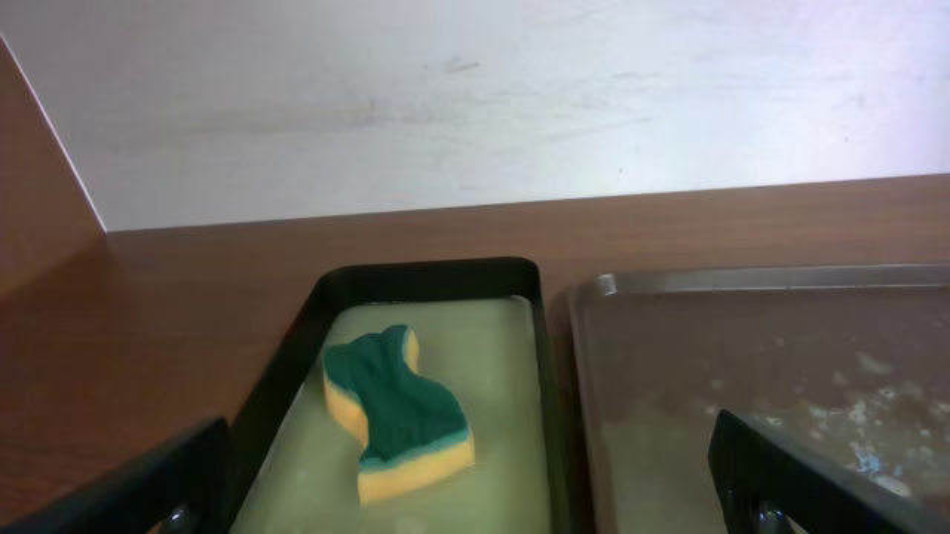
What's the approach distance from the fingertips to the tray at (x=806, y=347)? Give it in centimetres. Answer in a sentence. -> Depth-wise, along the approach, the tray at (x=806, y=347) lies in front of the fingers by 21.4 cm.
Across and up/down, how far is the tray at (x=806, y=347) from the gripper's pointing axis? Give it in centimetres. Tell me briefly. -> Shift 23.8 cm right and 13.1 cm down.
